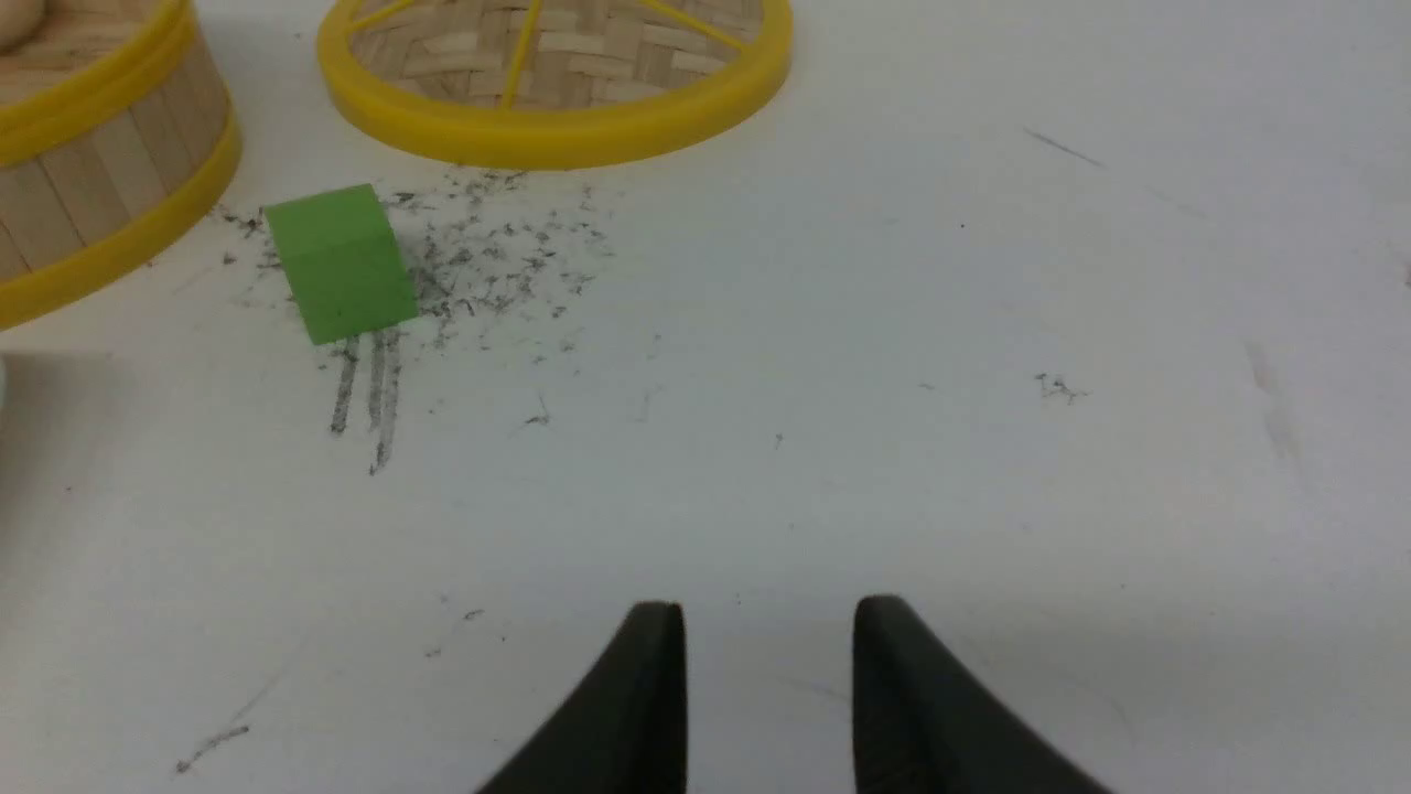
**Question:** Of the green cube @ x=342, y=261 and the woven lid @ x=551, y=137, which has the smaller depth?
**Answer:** The closer one is the green cube.

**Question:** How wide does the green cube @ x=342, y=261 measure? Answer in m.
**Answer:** The green cube @ x=342, y=261: about 0.035 m.

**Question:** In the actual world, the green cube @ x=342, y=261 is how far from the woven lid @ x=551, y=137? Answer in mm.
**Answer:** Looks like 112 mm.

